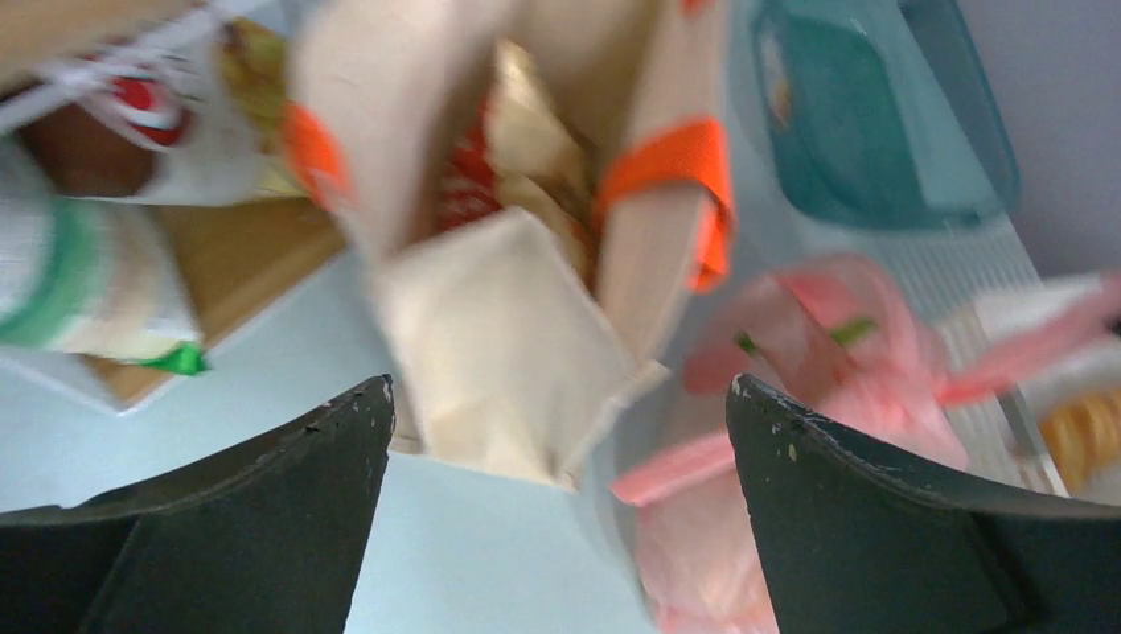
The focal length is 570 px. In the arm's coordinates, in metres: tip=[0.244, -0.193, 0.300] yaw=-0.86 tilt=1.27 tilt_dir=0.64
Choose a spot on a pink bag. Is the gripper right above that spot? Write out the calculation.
Pink bag: pixel (877, 382)
Spot straight below the gripper: (468, 494)
Gap right in the picture ≈ 0.241 m
Gap up in the picture ≈ 0.059 m
Picture right, in the arm's axes = (cos(yaw), sin(yaw)) = (cos(-0.86), sin(-0.86)) = (0.652, -0.758)
Picture up, in the arm's axes = (-sin(yaw), cos(yaw)) = (0.758, 0.652)
Move = gap right · picture right + gap up · picture up = 0.241 · (0.652, -0.758) + 0.059 · (0.758, 0.652) = (0.202, -0.144) m
New position = tip + move = (0.244, -0.193) + (0.202, -0.144) = (0.446, -0.337) m
Distance to move = √(0.202² + (-0.144)²) = 0.248 m
Lined up (within 0.02 m)? 0.248 ≥ 0.02, so no
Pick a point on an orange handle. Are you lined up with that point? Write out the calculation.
Orange handle: pixel (682, 155)
Spot straight below the gripper: (468, 494)
Gap right in the picture ≈ 0.067 m
Gap up in the picture ≈ 0.126 m
Picture right, in the arm's axes = (cos(yaw), sin(yaw)) = (cos(-0.86), sin(-0.86)) = (0.652, -0.758)
Picture up, in the arm's axes = (-sin(yaw), cos(yaw)) = (0.758, 0.652)
Move = gap right · picture right + gap up · picture up = 0.067 · (0.652, -0.758) + 0.126 · (0.758, 0.652) = (0.139, 0.031) m
New position = tip + move = (0.244, -0.193) + (0.139, 0.031) = (0.383, -0.162) m
Distance to move = √(0.139² + 0.031²) = 0.142 m
Lined up (within 0.02 m)? 0.142 ≥ 0.02, so no
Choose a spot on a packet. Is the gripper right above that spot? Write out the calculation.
Packet: pixel (95, 303)
Spot straight below the gripper: (468, 494)
Gap right in the picture ≈ -0.218 m
Gap up in the picture ≈ 0.087 m
Picture right, in the arm's axes = (cos(yaw), sin(yaw)) = (cos(-0.86), sin(-0.86)) = (0.652, -0.758)
Picture up, in the arm's axes = (-sin(yaw), cos(yaw)) = (0.758, 0.652)
Move = gap right · picture right + gap up · picture up = -0.218 · (0.652, -0.758) + 0.087 · (0.758, 0.652) = (-0.076, 0.222) m
New position = tip + move = (0.244, -0.193) + (-0.076, 0.222) = (0.168, 0.029) m
Distance to move = √((-0.076)² + 0.222²) = 0.235 m
Lined up (within 0.02 m)? 0.235 ≥ 0.02, so no
